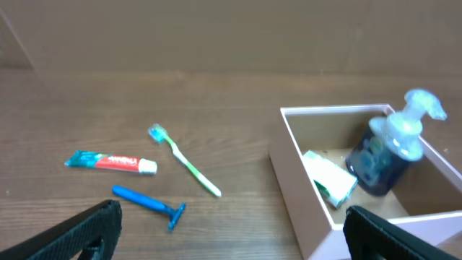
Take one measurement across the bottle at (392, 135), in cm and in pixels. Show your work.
True size ~ 7.9 cm
Opposite edges: (374, 118), (417, 160)
Size in pixels = sqrt((417 - 374)**2 + (160 - 118)**2) = 60 px
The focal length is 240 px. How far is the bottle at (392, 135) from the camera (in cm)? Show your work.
Depth = focal length * true size / size in pixels = 240 * 7.9 / 60 = 31.6 cm
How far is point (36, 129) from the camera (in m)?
0.44
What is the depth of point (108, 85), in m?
0.56
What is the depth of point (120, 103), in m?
0.51
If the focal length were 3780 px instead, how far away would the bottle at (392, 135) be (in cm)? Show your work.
Depth = focal length * true size / size in pixels = 3780 * 7.9 / 60 = 497.7 cm
